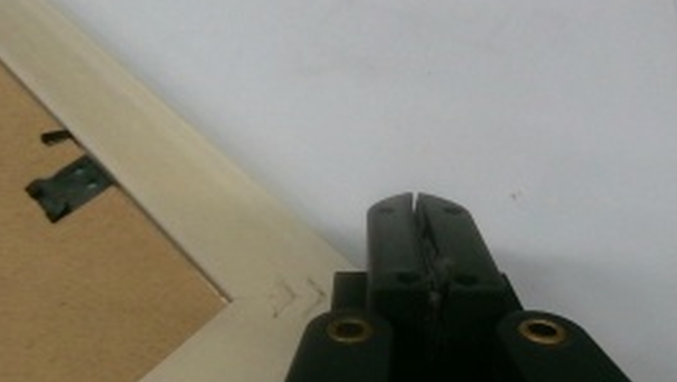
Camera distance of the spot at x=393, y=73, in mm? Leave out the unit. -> 184
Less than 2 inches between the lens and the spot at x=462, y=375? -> no
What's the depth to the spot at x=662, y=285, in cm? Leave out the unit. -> 13.4
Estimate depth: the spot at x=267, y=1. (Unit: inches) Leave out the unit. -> 8.3
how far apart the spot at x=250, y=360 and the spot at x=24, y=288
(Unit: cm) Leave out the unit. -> 7.5
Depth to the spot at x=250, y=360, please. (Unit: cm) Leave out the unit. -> 9.7
